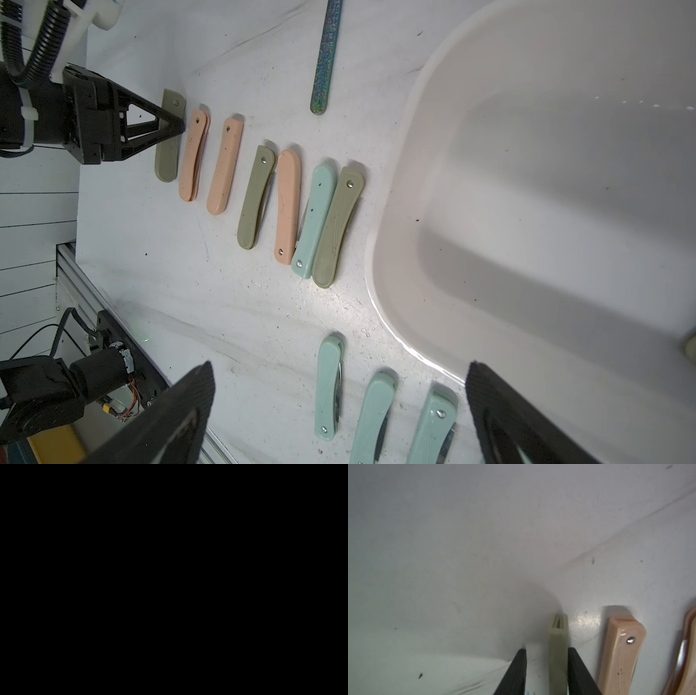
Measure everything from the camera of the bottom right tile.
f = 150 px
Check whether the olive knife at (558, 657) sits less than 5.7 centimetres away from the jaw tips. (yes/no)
Yes.

